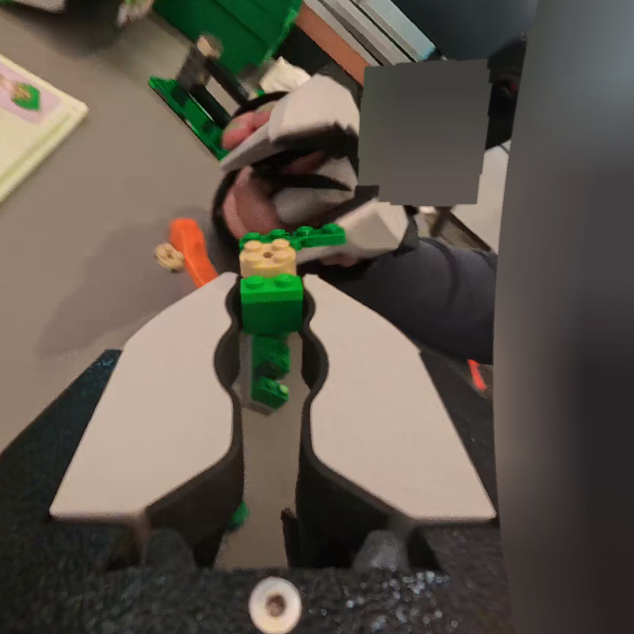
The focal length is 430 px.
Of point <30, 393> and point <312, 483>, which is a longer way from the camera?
point <30, 393>
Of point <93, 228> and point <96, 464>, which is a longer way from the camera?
point <93, 228>
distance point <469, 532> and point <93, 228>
approximately 8.3 inches
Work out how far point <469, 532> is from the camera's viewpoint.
approximately 2.6 inches
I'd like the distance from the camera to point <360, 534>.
approximately 2.8 inches
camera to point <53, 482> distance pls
approximately 2.5 inches
